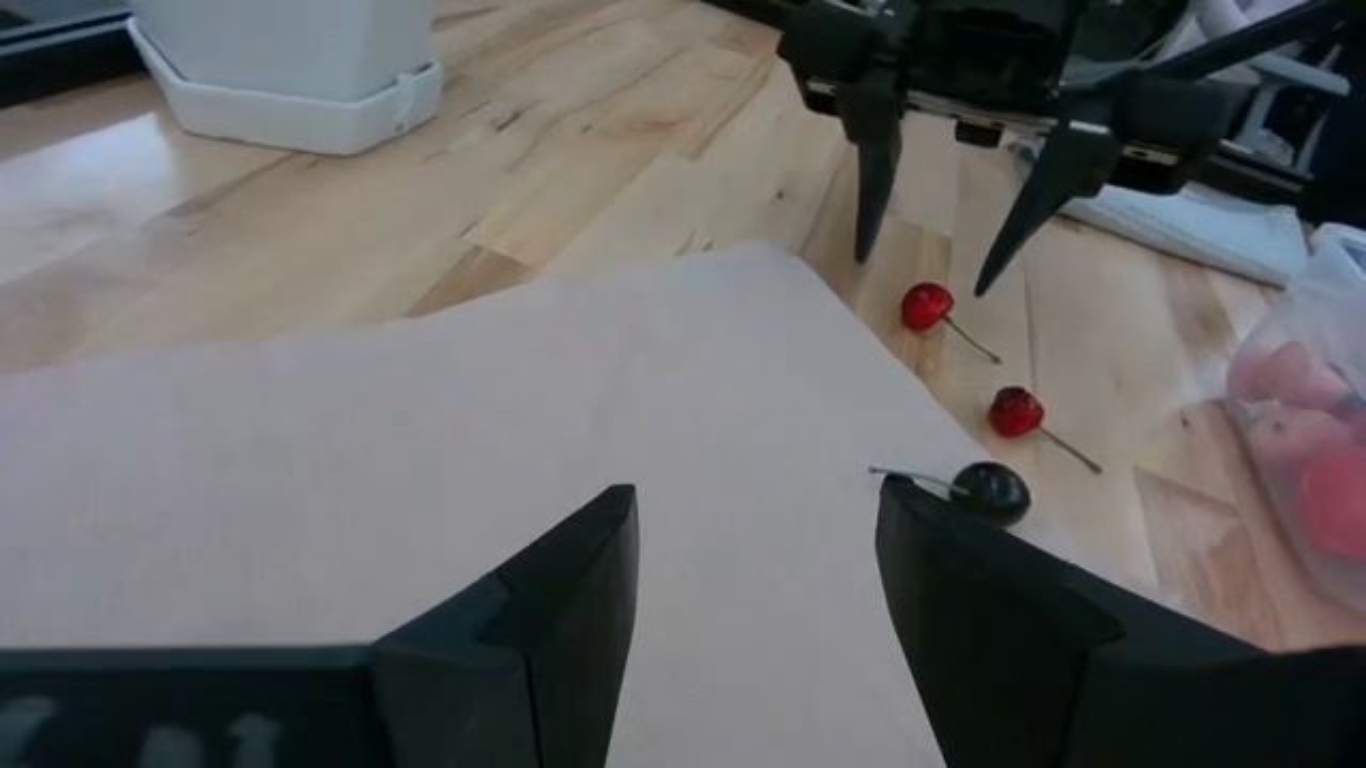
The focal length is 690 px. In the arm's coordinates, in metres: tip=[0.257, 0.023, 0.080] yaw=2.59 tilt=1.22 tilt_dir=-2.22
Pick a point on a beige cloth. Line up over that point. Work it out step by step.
Beige cloth: at (263, 491)
Where the gripper would land: (634, 742)
Offset right in the image: about -0.110 m
Offset up in the image: about 0.055 m
Image right, in the arm's axes = (cos(yaw), sin(yaw)) = (cos(2.59), sin(2.59)) = (-0.852, 0.524)
Image up, in the arm's axes = (-sin(yaw), cos(yaw)) = (-0.524, -0.852)
Move = offset right * image right + offset up * image up = -0.110 * (-0.852, 0.524) + 0.055 * (-0.524, -0.852) = (0.065, -0.105) m
Goal = tip + move = (0.257, 0.023) + (0.065, -0.105) = (0.322, -0.082) m
Length of the move = sqrt(0.065^2 + (-0.105)^2) = 0.123 m
Lined up to begin with (within 0.02 m)? 0.123 >= 0.02, so no
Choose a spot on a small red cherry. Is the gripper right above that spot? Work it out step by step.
Small red cherry: at (927, 301)
Where the gripper would land: (634, 742)
Offset right in the image: about 0.120 m
Offset up in the image: about 0.202 m
Image right, in the arm's axes = (cos(yaw), sin(yaw)) = (cos(2.59), sin(2.59)) = (-0.852, 0.524)
Image up, in the arm's axes = (-sin(yaw), cos(yaw)) = (-0.524, -0.852)
Move = offset right * image right + offset up * image up = 0.120 * (-0.852, 0.524) + 0.202 * (-0.524, -0.852) = (-0.208, -0.109) m
Goal = tip + move = (0.257, 0.023) + (-0.208, -0.109) = (0.049, -0.086) m
Length of the move = sqrt((-0.208)^2 + (-0.109)^2) = 0.235 m
Lined up (within 0.02 m)? 0.235 >= 0.02, so no
